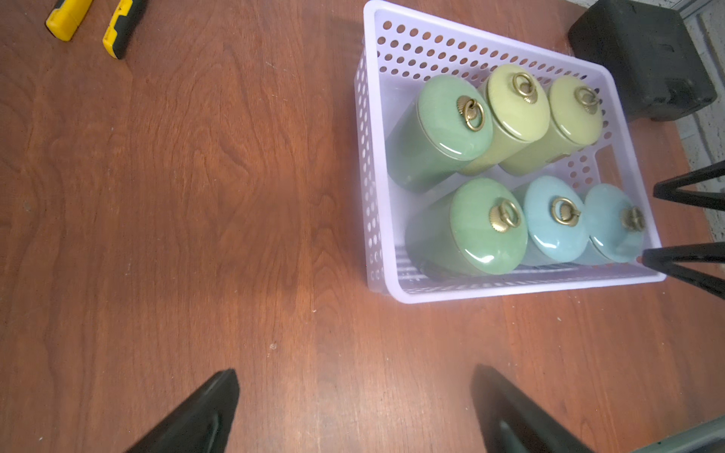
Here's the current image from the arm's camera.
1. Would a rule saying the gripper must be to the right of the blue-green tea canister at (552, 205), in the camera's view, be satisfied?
no
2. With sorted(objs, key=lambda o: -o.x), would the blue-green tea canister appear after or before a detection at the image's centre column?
before
